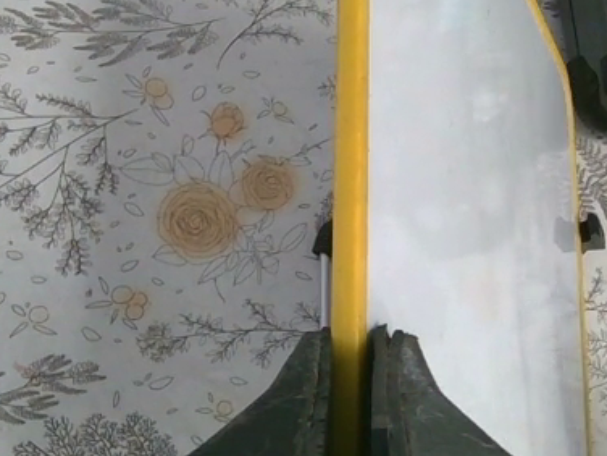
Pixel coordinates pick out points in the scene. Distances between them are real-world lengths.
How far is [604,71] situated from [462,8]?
0.702ft

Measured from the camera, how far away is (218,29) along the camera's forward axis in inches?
14.98

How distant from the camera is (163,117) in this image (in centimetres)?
36.1

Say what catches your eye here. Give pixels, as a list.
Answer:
- small black clip (322, 240)

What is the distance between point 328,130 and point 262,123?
0.133 feet

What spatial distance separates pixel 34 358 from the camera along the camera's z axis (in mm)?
318

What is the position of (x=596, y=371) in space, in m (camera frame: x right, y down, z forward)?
(0.173, 0.084, 0.390)

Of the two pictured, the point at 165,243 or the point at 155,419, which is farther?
the point at 165,243

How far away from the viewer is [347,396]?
122 mm

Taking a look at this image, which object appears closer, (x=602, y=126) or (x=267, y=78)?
(x=267, y=78)

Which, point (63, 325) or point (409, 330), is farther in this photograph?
point (63, 325)

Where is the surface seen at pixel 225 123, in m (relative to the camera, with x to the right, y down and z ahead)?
(-0.039, -0.053, 0.368)

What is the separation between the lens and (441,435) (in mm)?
87

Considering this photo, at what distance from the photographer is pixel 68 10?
0.362 meters

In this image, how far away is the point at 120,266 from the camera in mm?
337

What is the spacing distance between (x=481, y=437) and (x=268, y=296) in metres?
0.268

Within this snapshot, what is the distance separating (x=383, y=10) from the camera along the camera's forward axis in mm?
161

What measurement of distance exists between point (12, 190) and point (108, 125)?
0.178 feet
